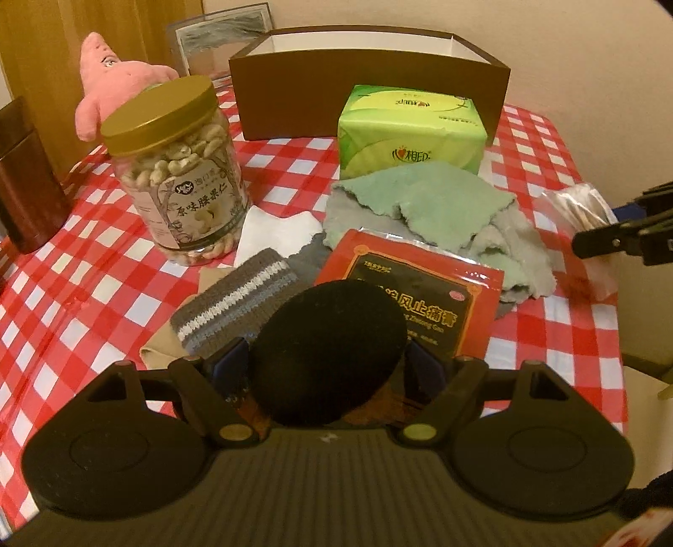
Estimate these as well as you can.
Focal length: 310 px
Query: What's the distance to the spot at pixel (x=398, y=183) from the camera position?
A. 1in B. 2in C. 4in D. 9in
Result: D.
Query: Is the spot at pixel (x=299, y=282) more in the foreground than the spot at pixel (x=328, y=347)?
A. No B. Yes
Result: A.
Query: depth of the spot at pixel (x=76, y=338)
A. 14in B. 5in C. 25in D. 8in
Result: D.
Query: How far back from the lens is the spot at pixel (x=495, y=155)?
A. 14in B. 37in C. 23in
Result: A.
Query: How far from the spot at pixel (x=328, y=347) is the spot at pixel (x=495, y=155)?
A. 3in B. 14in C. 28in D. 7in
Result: B.
